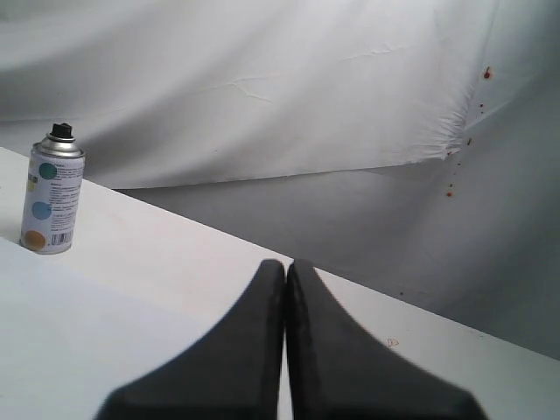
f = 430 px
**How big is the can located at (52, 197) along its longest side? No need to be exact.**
6 inches

